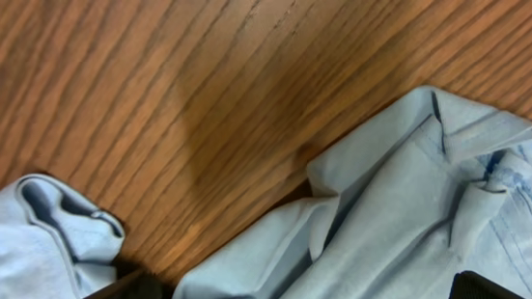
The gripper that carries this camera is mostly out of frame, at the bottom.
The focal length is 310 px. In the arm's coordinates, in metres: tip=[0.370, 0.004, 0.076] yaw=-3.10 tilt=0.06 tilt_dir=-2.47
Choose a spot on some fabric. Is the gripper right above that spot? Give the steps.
Fabric: pixel (434, 205)
Going straight down, the gripper lands at: (297, 176)
Error right in the image ≈ 0.078 m
Error up in the image ≈ -0.017 m
Image right, in the arm's axes = (cos(yaw), sin(yaw)) = (cos(-3.10), sin(-3.10)) = (-0.999, -0.042)
Image up, in the arm's axes = (-sin(yaw), cos(yaw)) = (0.042, -0.999)
Move = error right * image right + error up * image up = 0.078 * (-0.999, -0.042) + (-0.017) * (0.042, -0.999) = (-0.079, 0.014) m
Goal = tip + move = (0.370, 0.004) + (-0.079, 0.014) = (0.291, 0.018) m
Distance to move = sqrt((-0.079)^2 + 0.014^2) = 0.080 m
Lined up (within 0.02 m)? 0.080 >= 0.02, so no
